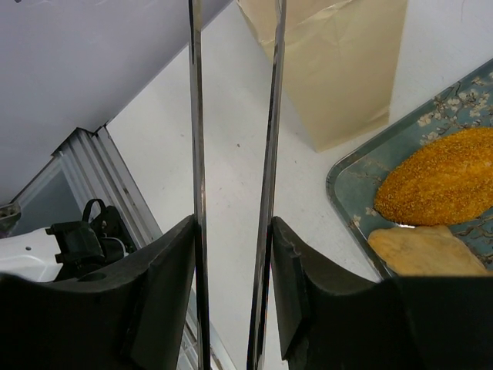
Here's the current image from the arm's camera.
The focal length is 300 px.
Query: In pixel coordinates with the origin at the top-left and y increasing downward, which has the smaller y value: the brown-crusted slice at column 442, row 185 or the pale tan slice at column 424, row 250?
Result: The brown-crusted slice
Query: Of the two sideways gaps around the pale tan slice at column 424, row 250, is the gap to the left border the smaller one?
Result: No
Query: Rejecting the object shown higher in the frame, which of the brown-crusted slice at column 442, row 185 or the pale tan slice at column 424, row 250 would be chosen?
Result: The pale tan slice
Query: Seen from the camera, would moving leftward make the gripper's sideways miss of the brown-crusted slice at column 442, row 185 worse?
Result: Yes
